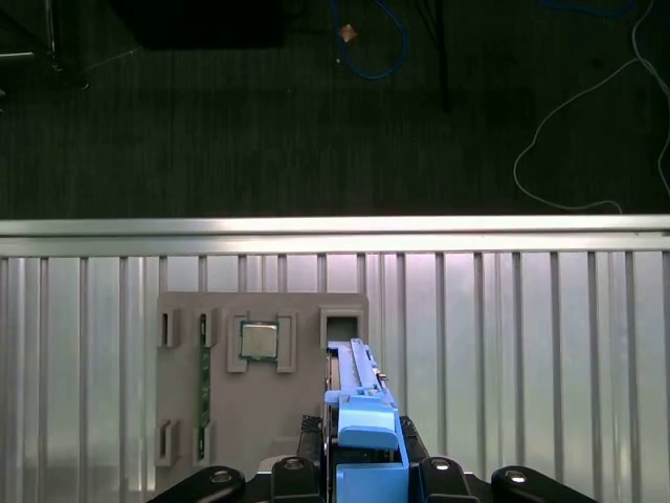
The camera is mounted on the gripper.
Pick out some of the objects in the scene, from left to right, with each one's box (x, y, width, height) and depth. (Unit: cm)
1. green RAM module: [197, 314, 13, 147], 39.0 cm
2. square computer processor chip: [240, 322, 38, 38], 39.1 cm

